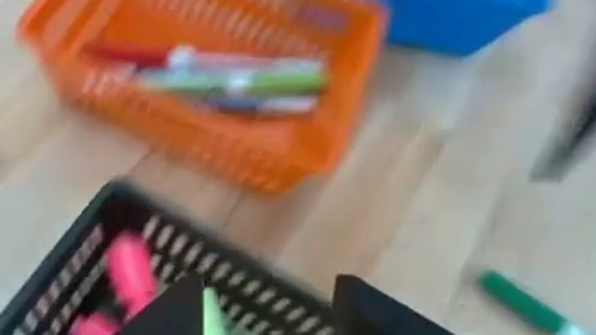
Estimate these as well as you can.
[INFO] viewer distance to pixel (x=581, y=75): 418 millimeters.
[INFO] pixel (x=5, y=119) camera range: 264 millimeters.
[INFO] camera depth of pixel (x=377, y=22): 302 millimeters.
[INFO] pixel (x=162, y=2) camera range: 324 millimeters.
